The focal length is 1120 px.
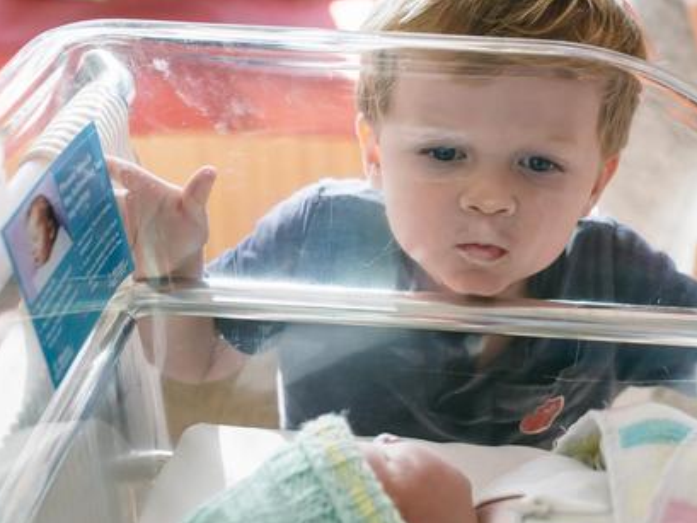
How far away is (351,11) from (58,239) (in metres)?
1.13

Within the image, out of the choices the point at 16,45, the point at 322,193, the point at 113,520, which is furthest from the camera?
the point at 16,45

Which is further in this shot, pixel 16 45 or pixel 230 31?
pixel 16 45

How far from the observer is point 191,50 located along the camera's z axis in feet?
2.26

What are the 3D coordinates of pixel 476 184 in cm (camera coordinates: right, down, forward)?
(7, -4, 64)

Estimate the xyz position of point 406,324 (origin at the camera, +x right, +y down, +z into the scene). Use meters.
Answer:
(0.03, 0.04, 0.66)

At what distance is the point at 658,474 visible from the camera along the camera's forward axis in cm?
55

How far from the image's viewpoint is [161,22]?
71 centimetres

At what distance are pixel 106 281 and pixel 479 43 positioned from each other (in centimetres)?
26

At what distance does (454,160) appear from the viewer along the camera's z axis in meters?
0.64

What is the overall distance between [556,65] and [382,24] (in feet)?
0.47

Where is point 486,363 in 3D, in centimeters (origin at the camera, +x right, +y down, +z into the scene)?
(8, 6, 65)

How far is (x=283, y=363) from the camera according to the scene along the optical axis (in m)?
0.66

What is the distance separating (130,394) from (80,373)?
0.03 metres

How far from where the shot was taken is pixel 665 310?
25.9 inches

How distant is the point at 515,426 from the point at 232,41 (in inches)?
11.3

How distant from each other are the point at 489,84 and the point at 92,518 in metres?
0.32

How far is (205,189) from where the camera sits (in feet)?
2.23

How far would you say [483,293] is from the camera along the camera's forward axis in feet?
2.15

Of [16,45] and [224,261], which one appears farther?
[16,45]

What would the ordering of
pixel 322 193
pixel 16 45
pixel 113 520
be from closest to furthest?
pixel 113 520, pixel 322 193, pixel 16 45

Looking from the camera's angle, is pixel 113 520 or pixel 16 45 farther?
pixel 16 45

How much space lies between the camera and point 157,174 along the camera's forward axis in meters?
0.68
